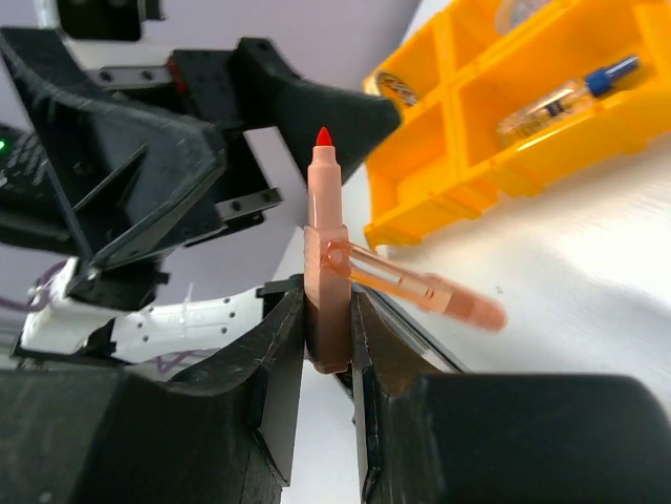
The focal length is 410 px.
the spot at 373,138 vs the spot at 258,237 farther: spot at 258,237
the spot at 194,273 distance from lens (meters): 0.734
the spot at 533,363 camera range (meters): 0.359
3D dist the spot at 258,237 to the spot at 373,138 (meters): 0.596
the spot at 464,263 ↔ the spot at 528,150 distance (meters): 0.149
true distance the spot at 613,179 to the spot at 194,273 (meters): 0.639
